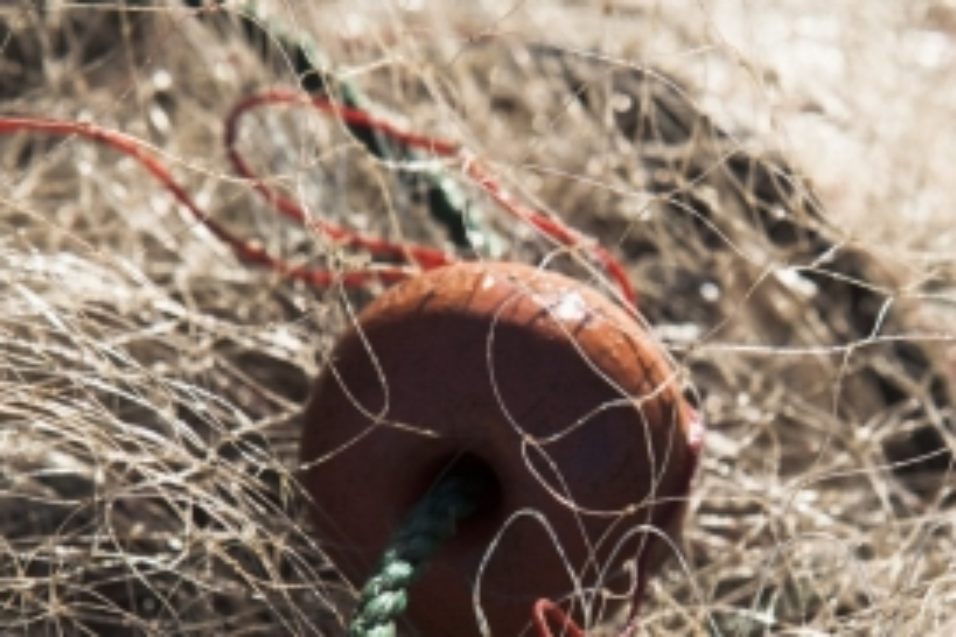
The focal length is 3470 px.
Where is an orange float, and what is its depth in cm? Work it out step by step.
Position in the image: (513, 428)
Edge pixels: (316, 383), (684, 509)
Span in pixels = √((684 - 316)² + (509 - 383)²) = 389 px
Actual span ≈ 8.3 cm
Depth = focal length · actual span / span in pixels = 3470 · 8.3 / 389 = 74.0 cm
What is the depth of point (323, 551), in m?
0.77
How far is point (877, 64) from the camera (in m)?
0.97
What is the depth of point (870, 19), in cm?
99.3
